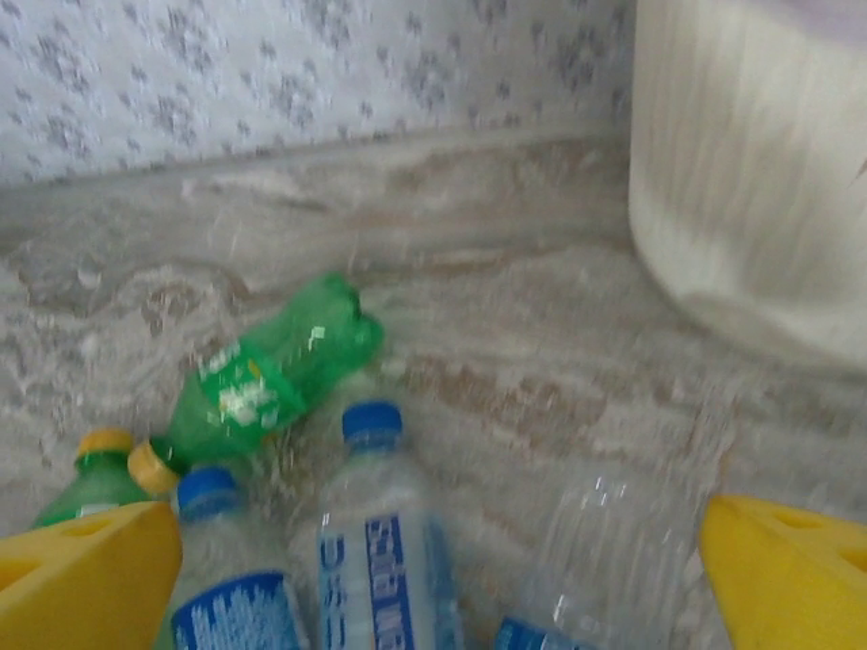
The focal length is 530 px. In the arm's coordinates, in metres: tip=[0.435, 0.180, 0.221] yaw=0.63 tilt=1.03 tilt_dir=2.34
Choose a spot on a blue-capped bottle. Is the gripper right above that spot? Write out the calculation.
Blue-capped bottle: at (373, 543)
Where the gripper would land: (524, 602)
Offset right in the picture ≈ -0.063 m
Offset up in the picture ≈ 0.024 m
Picture right, in the arm's axes = (cos(yaw), sin(yaw)) = (cos(0.63), sin(0.63)) = (0.808, 0.589)
Picture up, in the arm's axes = (-sin(yaw), cos(yaw)) = (-0.589, 0.808)
Move = offset right × picture right + offset up × picture up = -0.063 × (0.808, 0.589) + 0.024 × (-0.589, 0.808) = (-0.065, -0.018) m
New position = tip + move = (0.435, 0.180) + (-0.065, -0.018) = (0.370, 0.162) m
Distance to move = √((-0.065)² + (-0.018)²) = 0.067 m
Lined up (within 0.02 m)? 0.067 ≥ 0.02, so no
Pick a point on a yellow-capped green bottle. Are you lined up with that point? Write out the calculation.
Yellow-capped green bottle: at (264, 373)
Where the gripper would land: (524, 602)
Offset right in the picture ≈ -0.127 m
Offset up in the picture ≈ 0.114 m
Picture right, in the arm's axes = (cos(yaw), sin(yaw)) = (cos(0.63), sin(0.63)) = (0.808, 0.589)
Picture up, in the arm's axes = (-sin(yaw), cos(yaw)) = (-0.589, 0.808)
Move = offset right × picture right + offset up × picture up = -0.127 × (0.808, 0.589) + 0.114 × (-0.589, 0.808) = (-0.170, 0.017) m
New position = tip + move = (0.435, 0.180) + (-0.170, 0.017) = (0.265, 0.197) m
Distance to move = √((-0.170)² + 0.017²) = 0.171 m
Lined up (within 0.02 m)? 0.171 ≥ 0.02, so no
